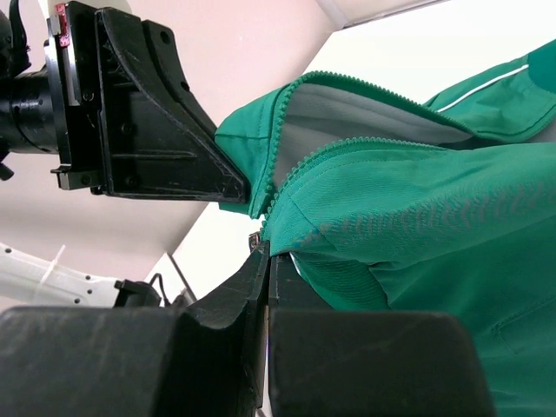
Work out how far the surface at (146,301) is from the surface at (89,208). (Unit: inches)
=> approx. 13.3 in
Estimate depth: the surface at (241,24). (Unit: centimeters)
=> approx. 79.7 cm
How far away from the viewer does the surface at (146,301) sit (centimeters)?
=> approx. 51.7 cm
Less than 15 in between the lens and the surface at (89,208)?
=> no
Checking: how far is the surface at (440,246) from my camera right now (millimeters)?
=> approx. 129 mm
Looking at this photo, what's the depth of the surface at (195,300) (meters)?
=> approx. 0.639 m
